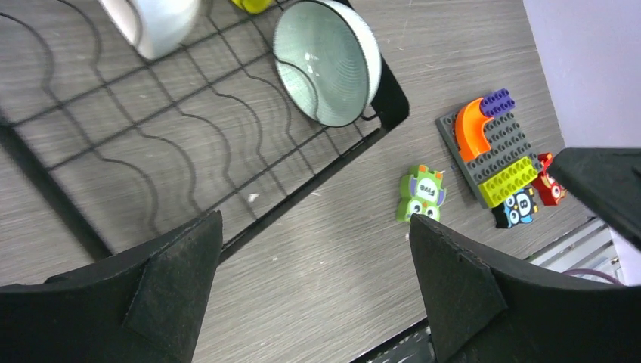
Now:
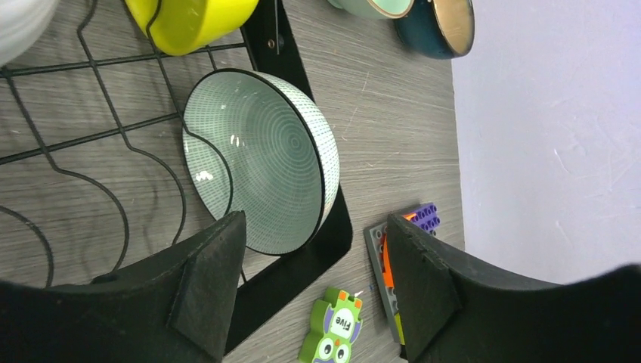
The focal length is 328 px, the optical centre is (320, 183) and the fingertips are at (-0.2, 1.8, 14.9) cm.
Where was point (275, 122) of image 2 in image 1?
[334, 37]
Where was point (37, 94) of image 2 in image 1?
[196, 61]
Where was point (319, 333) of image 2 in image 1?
[408, 198]
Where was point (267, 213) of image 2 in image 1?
[338, 103]
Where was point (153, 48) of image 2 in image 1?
[247, 13]
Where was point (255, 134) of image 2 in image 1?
[323, 52]
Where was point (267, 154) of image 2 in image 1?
[333, 64]
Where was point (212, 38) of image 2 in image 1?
out of view
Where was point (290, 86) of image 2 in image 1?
[340, 4]
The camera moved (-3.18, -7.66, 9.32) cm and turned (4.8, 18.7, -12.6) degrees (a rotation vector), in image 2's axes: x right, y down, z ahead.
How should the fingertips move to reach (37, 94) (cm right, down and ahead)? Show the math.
In image 1: (196, 61)
Lens distortion: small
With the camera's turn undone = (196, 61) rotated by (-4.8, -18.7, 12.6) degrees = (94, 32)
Parallax in y = 32 - 94 = -62 px
Pixels from centre = 32 - 183 = -151 px
Depth = (focal length · move down - pixels from centre · move ahead) / parallax = (328 · (-7.66) - (-151) · 9.32) / (-62) = (-2512.48 - (-1407.32)) / (-62) = -1105.16 / (-62) = 17.8 cm
Right of the camera ≈ -15.6 cm
Down from the camera ≈ -4.9 cm
From the fingertips = (right, down, depth) - fingertips = (-15.6, -4.9, 17.8) - (-0.2, 1.8, 14.9) = (-15.4, -6.7, 2.9) cm
Is that point where the fingertips would close? no
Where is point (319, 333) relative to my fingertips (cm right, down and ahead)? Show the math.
In image 1: (408, 198)
Lens distortion: small
With the camera's turn undone = (408, 198) rotated by (-4.8, -18.7, 12.6) degrees = (292, 232)
Parallax in y = 232 - 333 = -101 px
Pixels from centre = 232 - 183 = 49 px
Depth = (focal length · move down - pixels from centre · move ahead) / parallax = (328 · (-7.66) - 49 · 9.32) / (-101) = (-2512.48 - 456.68) / (-101) = -2969.16 / (-101) = 29.4 cm
Right of the camera ≈ -0.1 cm
Down from the camera ≈ 13.6 cm
From the fingertips = (right, down, depth) - fingertips = (-0.1, 13.6, 29.4) - (-0.2, 1.8, 14.9) = (0.1, 11.8, 14.5) cm
Is that point where the fingertips would close? no
